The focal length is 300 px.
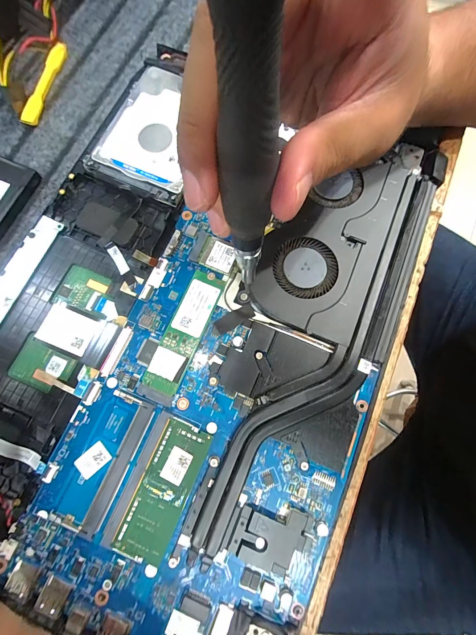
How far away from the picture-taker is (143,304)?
0.191 metres

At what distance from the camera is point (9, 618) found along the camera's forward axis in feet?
0.386

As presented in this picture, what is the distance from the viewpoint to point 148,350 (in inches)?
7.21

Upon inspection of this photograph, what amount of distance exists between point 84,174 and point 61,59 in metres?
0.122

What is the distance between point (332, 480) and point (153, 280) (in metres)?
0.161

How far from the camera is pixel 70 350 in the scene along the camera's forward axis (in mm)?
183

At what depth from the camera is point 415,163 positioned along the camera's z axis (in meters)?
0.222

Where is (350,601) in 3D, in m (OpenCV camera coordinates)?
(0.133, 0.333, 0.352)

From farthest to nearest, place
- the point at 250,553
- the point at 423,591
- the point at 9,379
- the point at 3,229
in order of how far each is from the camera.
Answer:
1. the point at 423,591
2. the point at 3,229
3. the point at 9,379
4. the point at 250,553

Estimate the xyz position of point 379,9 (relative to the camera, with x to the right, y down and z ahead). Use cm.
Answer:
(4.3, -9.3, 9.0)

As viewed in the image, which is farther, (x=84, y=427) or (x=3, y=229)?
(x=3, y=229)

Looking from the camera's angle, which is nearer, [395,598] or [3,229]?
[3,229]

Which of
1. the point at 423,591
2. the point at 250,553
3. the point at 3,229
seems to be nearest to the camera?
the point at 250,553

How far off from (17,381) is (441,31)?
304mm

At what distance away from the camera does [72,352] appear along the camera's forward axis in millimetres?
182

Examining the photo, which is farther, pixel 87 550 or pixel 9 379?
pixel 9 379

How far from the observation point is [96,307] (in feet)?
0.637

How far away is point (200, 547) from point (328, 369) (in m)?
0.118

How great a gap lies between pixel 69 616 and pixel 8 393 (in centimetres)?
12.1

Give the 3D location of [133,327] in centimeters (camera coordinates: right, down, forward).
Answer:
(-6.5, 0.6, 18.7)

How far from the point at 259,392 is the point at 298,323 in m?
0.049

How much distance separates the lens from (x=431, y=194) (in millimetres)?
214

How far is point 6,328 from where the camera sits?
0.189 metres
